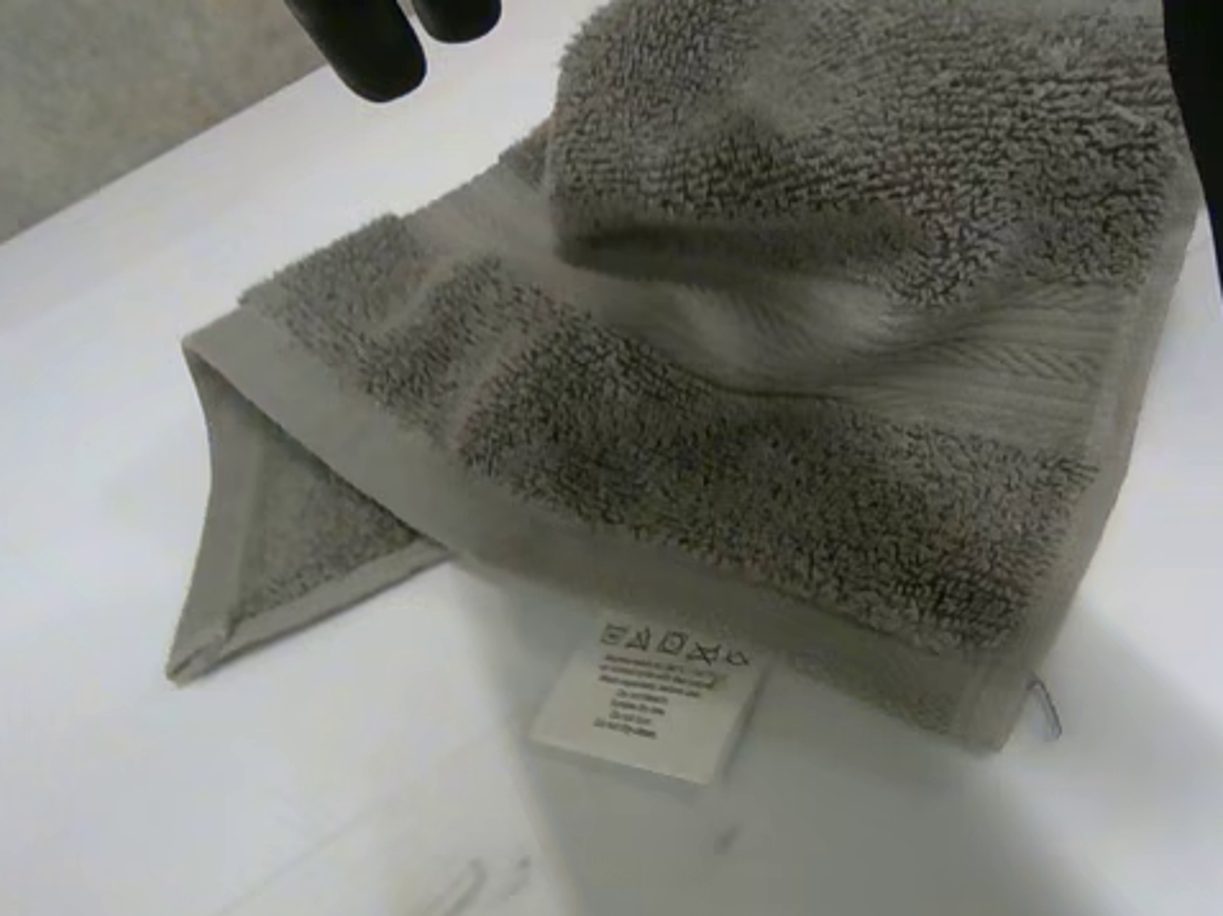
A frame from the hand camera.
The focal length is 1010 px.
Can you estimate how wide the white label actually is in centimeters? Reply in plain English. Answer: A grasp on the white label requires a jaw opening of about 2.9 cm.
